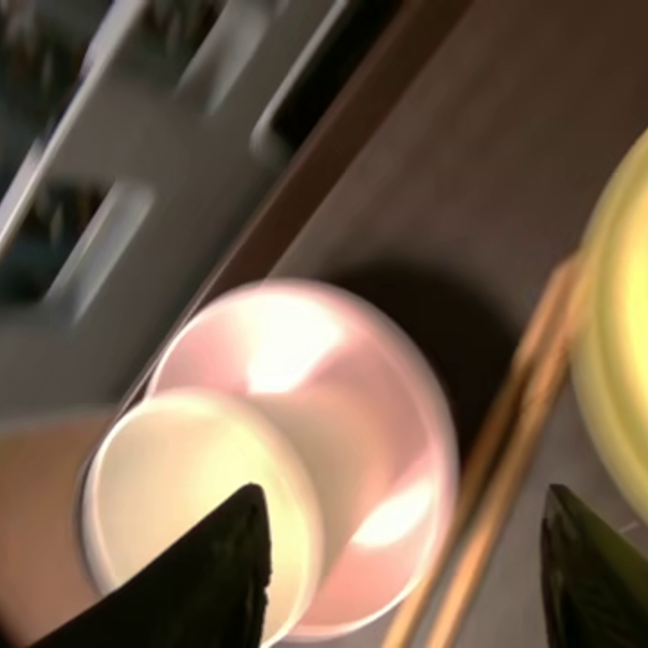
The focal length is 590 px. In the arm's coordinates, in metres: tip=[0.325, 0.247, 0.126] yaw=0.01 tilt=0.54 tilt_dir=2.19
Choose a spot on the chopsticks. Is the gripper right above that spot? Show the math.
Chopsticks: pixel (521, 414)
Where the gripper would land: (513, 416)
Offset right in the image: about 0.003 m
Offset up in the image: about 0.001 m
Image right, in the arm's axes = (cos(yaw), sin(yaw)) = (cos(0.01), sin(0.01)) = (1.000, 0.010)
Image up, in the arm's axes = (-sin(yaw), cos(yaw)) = (-0.010, 1.000)
Move = offset right * image right + offset up * image up = 0.003 * (1.000, 0.010) + 0.001 * (-0.010, 1.000) = (0.003, 0.001) m
Goal = tip + move = (0.325, 0.247) + (0.003, 0.001) = (0.328, 0.248) m
Length of the move = sqrt(0.003^2 + 0.001^2) = 0.003 m
Lined up (within 0.02 m)? 0.003 < 0.02, so yes
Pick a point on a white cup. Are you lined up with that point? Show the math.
White cup: pixel (188, 495)
Where the gripper would land: (513, 416)
Offset right in the image: about -0.082 m
Offset up in the image: about -0.016 m
Image right, in the arm's axes = (cos(yaw), sin(yaw)) = (cos(0.01), sin(0.01)) = (1.000, 0.010)
Image up, in the arm's axes = (-sin(yaw), cos(yaw)) = (-0.010, 1.000)
Move = offset right * image right + offset up * image up = -0.082 * (1.000, 0.010) + (-0.016) * (-0.010, 1.000) = (-0.082, -0.017) m
Goal = tip + move = (0.325, 0.247) + (-0.082, -0.017) = (0.243, 0.230) m
Length of the move = sqrt((-0.082)^2 + (-0.017)^2) = 0.084 m
Lined up (within 0.02 m)? 0.084 >= 0.02, so no
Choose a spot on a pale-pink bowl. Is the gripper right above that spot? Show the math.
Pale-pink bowl: pixel (366, 414)
Where the gripper would land: (513, 416)
Offset right in the image: about -0.041 m
Offset up in the image: about 0.005 m
Image right, in the arm's axes = (cos(yaw), sin(yaw)) = (cos(0.01), sin(0.01)) = (1.000, 0.010)
Image up, in the arm's axes = (-sin(yaw), cos(yaw)) = (-0.010, 1.000)
Move = offset right * image right + offset up * image up = -0.041 * (1.000, 0.010) + 0.005 * (-0.010, 1.000) = (-0.041, 0.005) m
Goal = tip + move = (0.325, 0.247) + (-0.041, 0.005) = (0.284, 0.252) m
Length of the move = sqrt((-0.041)^2 + 0.005^2) = 0.041 m
Lined up (within 0.02 m)? 0.041 >= 0.02, so no
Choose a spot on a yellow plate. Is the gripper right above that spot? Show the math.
Yellow plate: pixel (639, 360)
Where the gripper would land: (513, 416)
Offset right in the image: about 0.044 m
Offset up in the image: about 0.023 m
Image right, in the arm's axes = (cos(yaw), sin(yaw)) = (cos(0.01), sin(0.01)) = (1.000, 0.010)
Image up, in the arm's axes = (-sin(yaw), cos(yaw)) = (-0.010, 1.000)
Move = offset right * image right + offset up * image up = 0.044 * (1.000, 0.010) + 0.023 * (-0.010, 1.000) = (0.044, 0.023) m
Goal = tip + move = (0.325, 0.247) + (0.044, 0.023) = (0.369, 0.270) m
Length of the move = sqrt(0.044^2 + 0.023^2) = 0.050 m
Lined up (within 0.02 m)? 0.050 >= 0.02, so no
